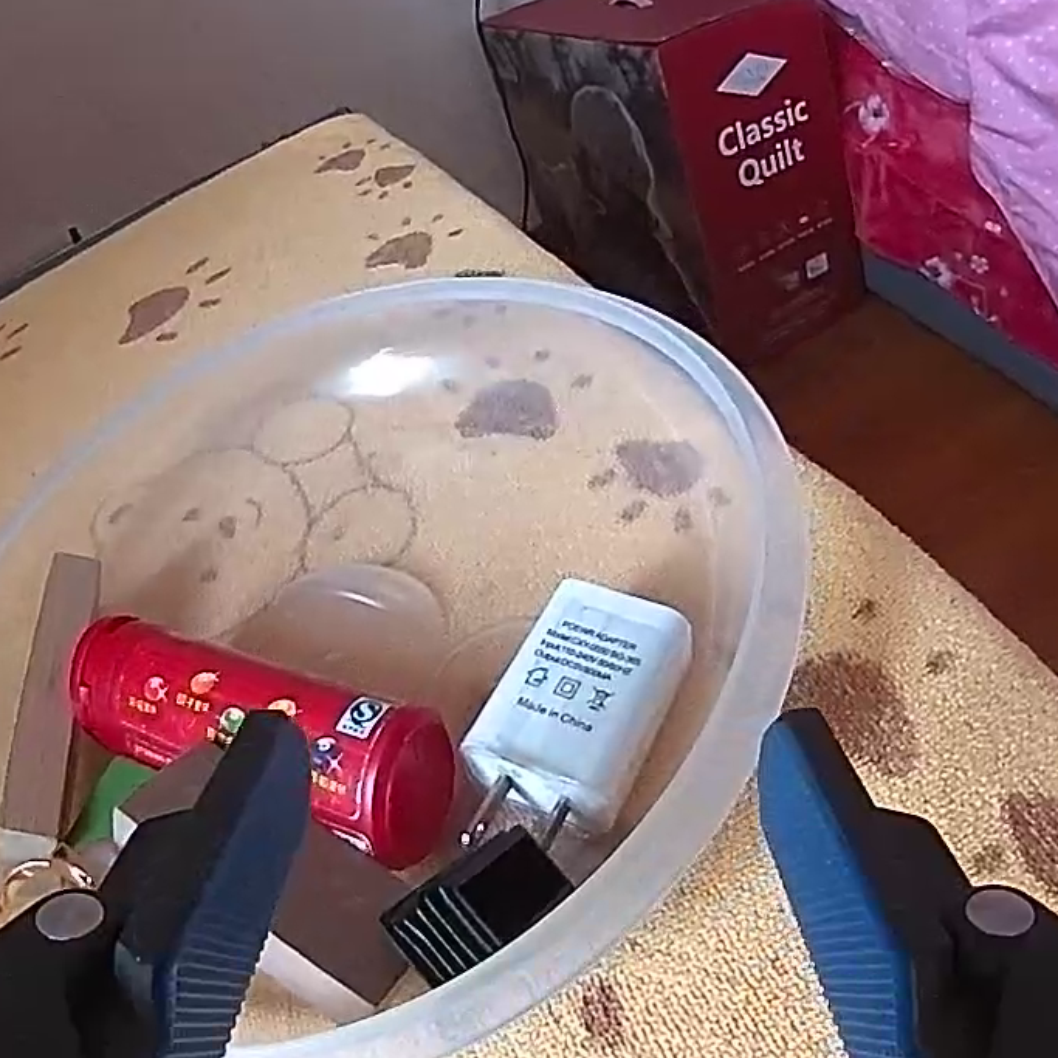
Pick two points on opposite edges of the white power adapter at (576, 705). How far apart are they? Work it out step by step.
Physical size ≈ 3.1 cm
Endpoints: (504, 670), (650, 741)
Apparent size = √((650 - 504)² + (741 - 670)²) = 162 px
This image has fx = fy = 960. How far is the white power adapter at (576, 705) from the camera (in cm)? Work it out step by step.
Distance from the camera = focal length · physical size / apparent size = 960 · 3.1 / 162 = 18.4 cm
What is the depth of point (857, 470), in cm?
117.7
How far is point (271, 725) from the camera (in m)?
0.110
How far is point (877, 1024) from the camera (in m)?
0.072
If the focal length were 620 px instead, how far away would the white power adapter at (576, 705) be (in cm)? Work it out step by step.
Distance from the camera = focal length · physical size / apparent size = 620 · 3.1 / 162 = 11.9 cm
